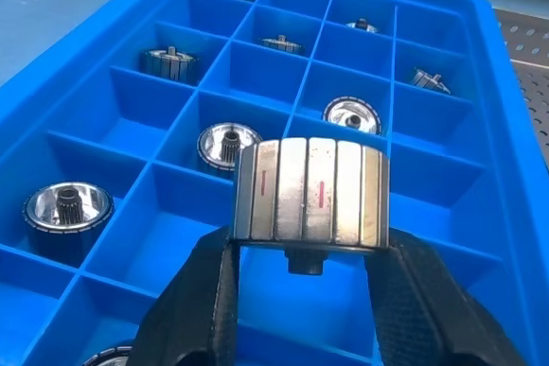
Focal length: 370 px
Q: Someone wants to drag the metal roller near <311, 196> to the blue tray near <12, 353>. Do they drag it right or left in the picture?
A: left
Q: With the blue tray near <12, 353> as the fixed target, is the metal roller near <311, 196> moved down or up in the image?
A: down
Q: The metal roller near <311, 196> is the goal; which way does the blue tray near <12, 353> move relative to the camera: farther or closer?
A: closer
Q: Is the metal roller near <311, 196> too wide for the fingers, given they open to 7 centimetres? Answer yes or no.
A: no
